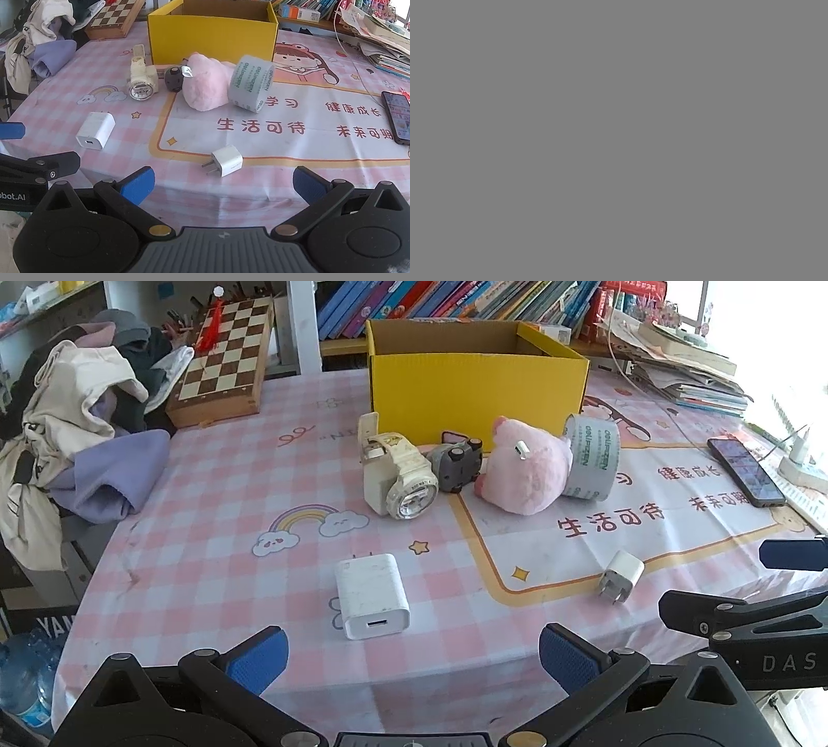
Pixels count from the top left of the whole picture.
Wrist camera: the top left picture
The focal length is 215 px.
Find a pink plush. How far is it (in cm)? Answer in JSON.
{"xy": [206, 87], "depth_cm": 28.9}
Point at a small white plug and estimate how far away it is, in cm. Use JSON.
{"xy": [226, 164], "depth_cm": 23.7}
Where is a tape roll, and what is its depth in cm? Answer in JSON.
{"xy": [250, 87], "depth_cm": 28.9}
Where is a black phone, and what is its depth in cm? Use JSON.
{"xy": [401, 118], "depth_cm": 32.9}
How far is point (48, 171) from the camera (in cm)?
10.5
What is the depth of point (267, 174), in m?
0.255
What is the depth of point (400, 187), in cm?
23.1
